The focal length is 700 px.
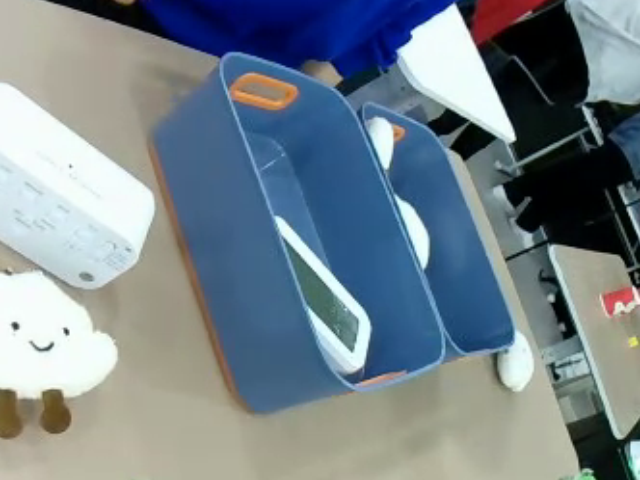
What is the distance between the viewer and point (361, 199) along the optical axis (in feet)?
2.203

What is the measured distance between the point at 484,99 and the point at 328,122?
1008 millimetres

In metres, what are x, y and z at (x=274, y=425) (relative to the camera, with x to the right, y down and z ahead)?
(-0.037, 0.146, 0.541)

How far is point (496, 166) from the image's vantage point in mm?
3910

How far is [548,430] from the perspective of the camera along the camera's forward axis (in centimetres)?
99.7

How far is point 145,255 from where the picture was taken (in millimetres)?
511

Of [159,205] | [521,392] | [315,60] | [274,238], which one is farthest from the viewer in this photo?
[521,392]

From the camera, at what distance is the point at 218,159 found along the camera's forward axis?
51.3 cm

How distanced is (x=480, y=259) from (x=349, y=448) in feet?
1.013

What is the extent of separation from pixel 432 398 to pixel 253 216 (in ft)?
1.235

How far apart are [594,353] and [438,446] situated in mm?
1317

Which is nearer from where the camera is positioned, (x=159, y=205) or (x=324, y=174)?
(x=159, y=205)

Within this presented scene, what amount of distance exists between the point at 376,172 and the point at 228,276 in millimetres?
215

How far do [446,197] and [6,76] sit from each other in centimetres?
53.5

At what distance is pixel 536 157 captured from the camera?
14.143 ft

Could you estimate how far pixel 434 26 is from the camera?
1.538m

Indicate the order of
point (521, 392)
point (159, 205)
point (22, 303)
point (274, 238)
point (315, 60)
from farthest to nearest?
point (521, 392) → point (315, 60) → point (159, 205) → point (274, 238) → point (22, 303)

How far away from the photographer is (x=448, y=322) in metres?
0.826

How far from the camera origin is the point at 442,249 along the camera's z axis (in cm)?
83.6

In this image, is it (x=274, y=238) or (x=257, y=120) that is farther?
(x=257, y=120)

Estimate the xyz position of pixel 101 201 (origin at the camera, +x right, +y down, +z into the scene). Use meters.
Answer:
(-0.128, -0.024, 0.397)

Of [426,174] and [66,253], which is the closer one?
[66,253]

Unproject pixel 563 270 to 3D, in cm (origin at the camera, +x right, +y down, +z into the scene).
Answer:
(69.8, 8.1, 192.5)
